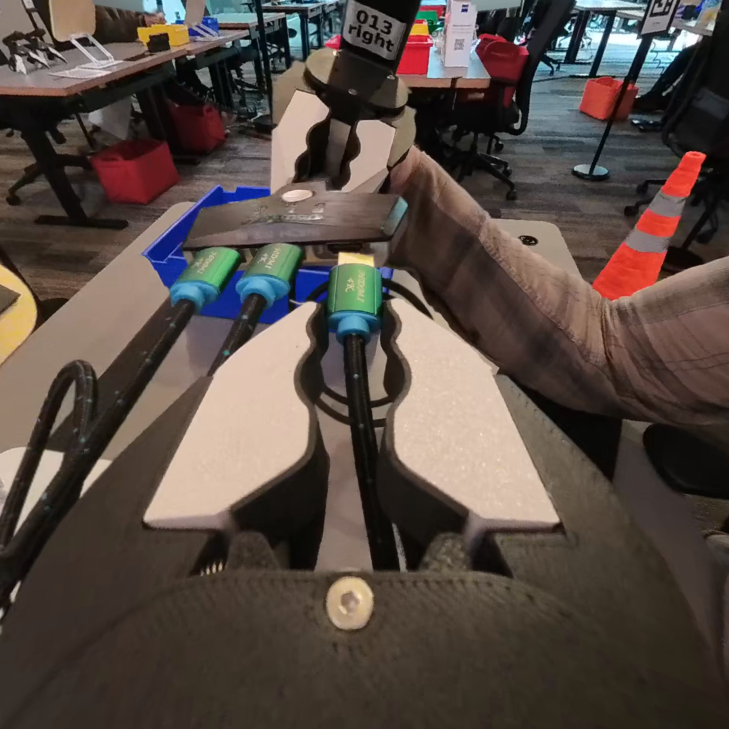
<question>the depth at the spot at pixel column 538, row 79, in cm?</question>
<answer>476.2 centimetres</answer>
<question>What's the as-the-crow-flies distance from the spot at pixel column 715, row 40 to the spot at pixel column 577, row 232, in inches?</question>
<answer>41.1 inches</answer>
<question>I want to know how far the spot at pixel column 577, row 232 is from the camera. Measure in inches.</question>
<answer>85.0 inches</answer>
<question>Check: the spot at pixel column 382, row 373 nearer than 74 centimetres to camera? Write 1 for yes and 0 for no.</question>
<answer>1</answer>
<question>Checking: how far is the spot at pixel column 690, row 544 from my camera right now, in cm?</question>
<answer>33.6 centimetres</answer>
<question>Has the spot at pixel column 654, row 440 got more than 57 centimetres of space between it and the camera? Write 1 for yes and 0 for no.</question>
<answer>0</answer>
